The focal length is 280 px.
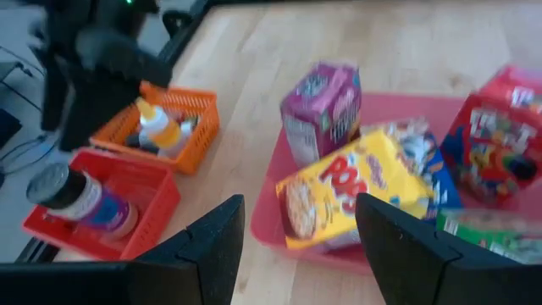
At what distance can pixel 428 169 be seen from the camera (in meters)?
0.265

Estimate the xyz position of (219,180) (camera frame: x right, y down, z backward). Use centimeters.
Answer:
(-7.0, 3.2, -35.7)

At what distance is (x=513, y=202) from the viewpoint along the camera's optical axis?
10.58 inches

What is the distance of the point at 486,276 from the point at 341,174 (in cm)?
20.0

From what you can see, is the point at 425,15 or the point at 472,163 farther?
the point at 425,15

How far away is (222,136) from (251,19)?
295 millimetres

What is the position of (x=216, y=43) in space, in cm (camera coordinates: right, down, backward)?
(-11.0, -21.6, -52.9)

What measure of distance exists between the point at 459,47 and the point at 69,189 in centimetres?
52.5

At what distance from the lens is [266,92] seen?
0.427 metres

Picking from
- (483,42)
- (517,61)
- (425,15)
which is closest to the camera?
(517,61)

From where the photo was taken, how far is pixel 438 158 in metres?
0.268

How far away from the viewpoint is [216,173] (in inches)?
14.31

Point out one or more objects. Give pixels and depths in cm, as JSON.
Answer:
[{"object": "small yellow bottle", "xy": [157, 128], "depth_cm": 30.3}, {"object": "purple box", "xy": [320, 110], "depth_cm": 22.7}, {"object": "red box", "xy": [496, 135], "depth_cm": 21.7}, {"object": "yellow box", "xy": [344, 199], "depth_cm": 23.6}]

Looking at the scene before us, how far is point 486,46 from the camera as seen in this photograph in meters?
0.391

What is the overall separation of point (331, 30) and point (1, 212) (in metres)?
1.985

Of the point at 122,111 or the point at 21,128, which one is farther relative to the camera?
the point at 21,128

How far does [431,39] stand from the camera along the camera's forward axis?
0.421m

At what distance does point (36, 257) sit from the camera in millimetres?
326
